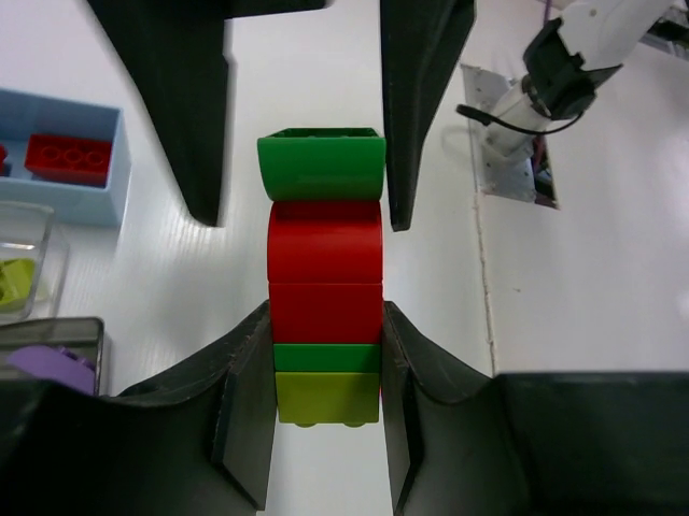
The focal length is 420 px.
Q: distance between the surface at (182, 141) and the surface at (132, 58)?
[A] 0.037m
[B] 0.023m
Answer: B
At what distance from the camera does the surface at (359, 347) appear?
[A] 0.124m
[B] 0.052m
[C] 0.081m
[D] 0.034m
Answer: A
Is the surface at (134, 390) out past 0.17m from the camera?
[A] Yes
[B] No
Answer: B
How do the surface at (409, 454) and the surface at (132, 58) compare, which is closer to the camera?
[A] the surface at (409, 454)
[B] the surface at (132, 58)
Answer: A
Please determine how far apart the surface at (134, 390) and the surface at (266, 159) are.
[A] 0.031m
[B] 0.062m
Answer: B
